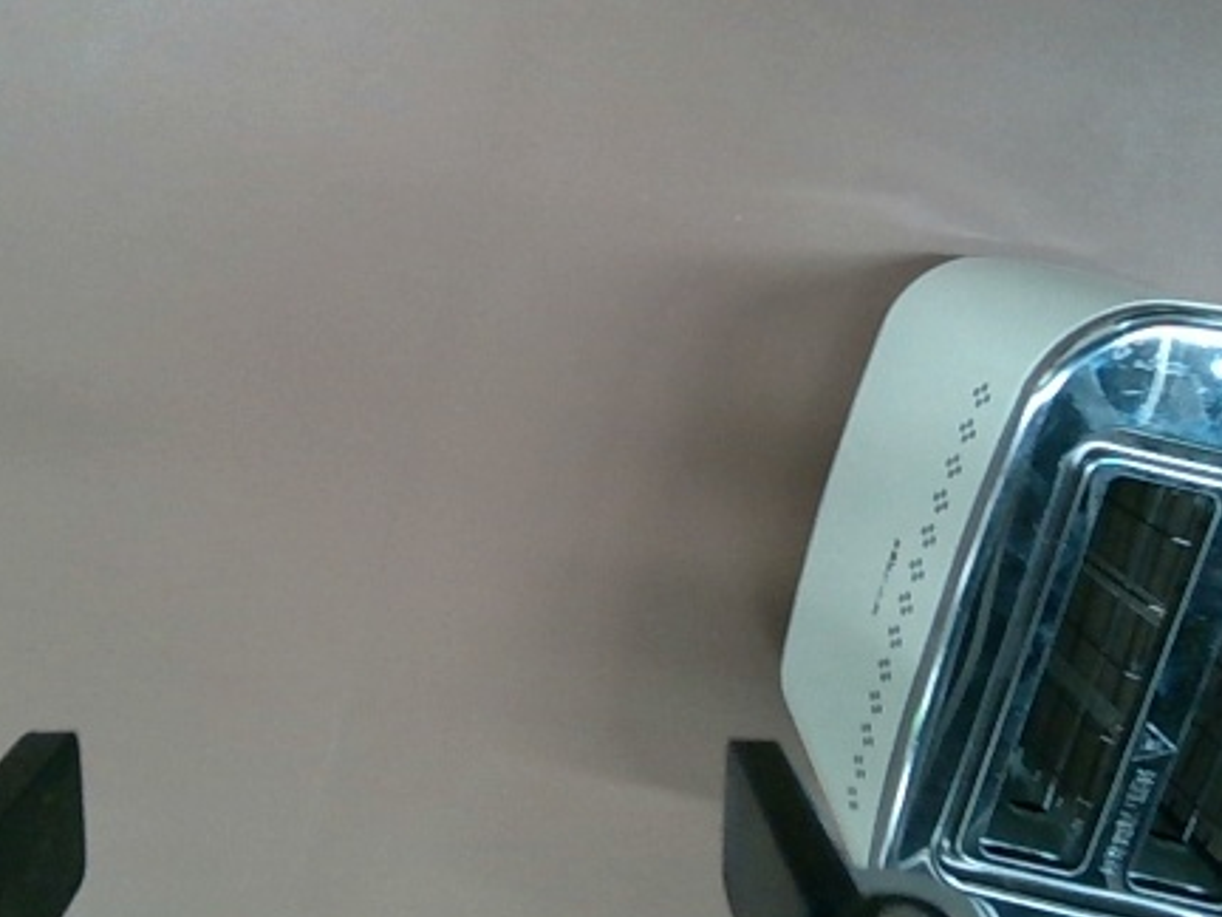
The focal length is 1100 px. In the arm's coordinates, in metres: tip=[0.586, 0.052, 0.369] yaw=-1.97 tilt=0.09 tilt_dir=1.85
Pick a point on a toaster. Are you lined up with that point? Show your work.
Toaster: at (985, 587)
Going straight down, the gripper lands at: (506, 358)
Offset right in the picture ~ 0.163 m
Offset up in the picture ~ -0.046 m
Picture right, in the arm's axes = (cos(yaw), sin(yaw)) = (cos(-1.97), sin(-1.97)) = (-0.389, -0.921)
Picture up, in the arm's axes = (-sin(yaw), cos(yaw)) = (0.921, -0.389)
Move = offset right * picture right + offset up * picture up = 0.163 * (-0.389, -0.921) + (-0.046) * (0.921, -0.389) = (-0.106, -0.132) m
Goal = tip + move = (0.586, 0.052) + (-0.106, -0.132) = (0.480, -0.080) m
Length of the move = sqrt((-0.106)**2 + (-0.132)**2) = 0.169 m
Lined up (within 0.02 m)? 0.169 >= 0.02, so no
